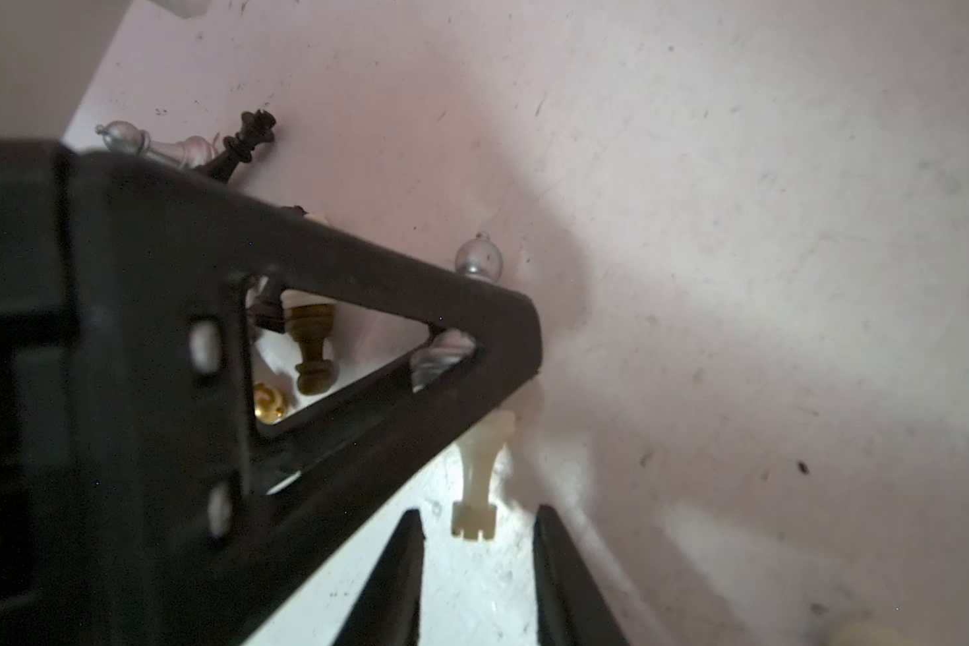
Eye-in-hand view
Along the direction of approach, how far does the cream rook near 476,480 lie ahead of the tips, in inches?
0.6 in
